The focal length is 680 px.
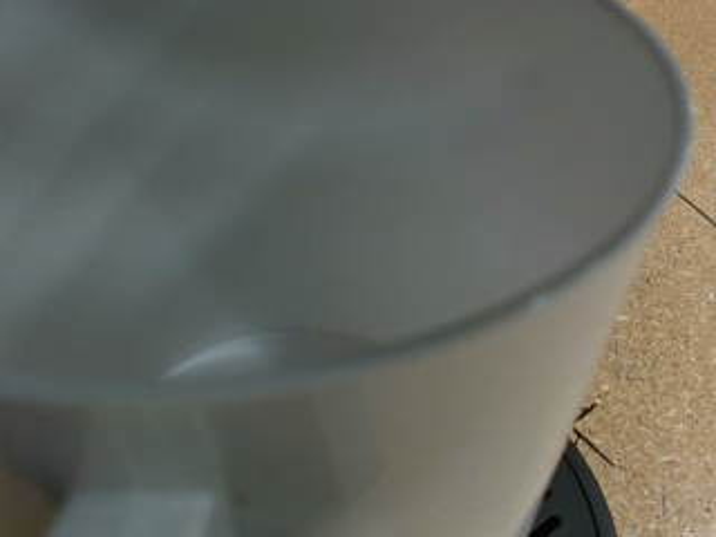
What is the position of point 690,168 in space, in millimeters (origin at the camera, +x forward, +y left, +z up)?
(335, -156, 48)

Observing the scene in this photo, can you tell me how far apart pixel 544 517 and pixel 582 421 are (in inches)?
2.52

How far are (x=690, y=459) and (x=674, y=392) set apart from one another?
26 mm

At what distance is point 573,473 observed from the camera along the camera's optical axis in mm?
175

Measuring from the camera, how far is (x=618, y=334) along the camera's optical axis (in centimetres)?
25.3

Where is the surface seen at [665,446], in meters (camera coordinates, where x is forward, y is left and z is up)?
(0.220, -0.095, -0.057)

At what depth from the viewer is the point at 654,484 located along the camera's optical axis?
0.21m

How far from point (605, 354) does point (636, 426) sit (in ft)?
0.10

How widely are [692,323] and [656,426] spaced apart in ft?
0.18

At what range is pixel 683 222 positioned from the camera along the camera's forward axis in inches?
12.01

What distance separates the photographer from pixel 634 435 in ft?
0.73

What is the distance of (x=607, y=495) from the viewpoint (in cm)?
20.6

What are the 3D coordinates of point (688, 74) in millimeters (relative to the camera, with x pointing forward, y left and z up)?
(408, -188, 114)

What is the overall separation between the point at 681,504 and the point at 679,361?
5.8 centimetres

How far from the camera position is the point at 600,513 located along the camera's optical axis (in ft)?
0.55

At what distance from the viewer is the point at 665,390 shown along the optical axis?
9.31 inches

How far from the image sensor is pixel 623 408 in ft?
0.75
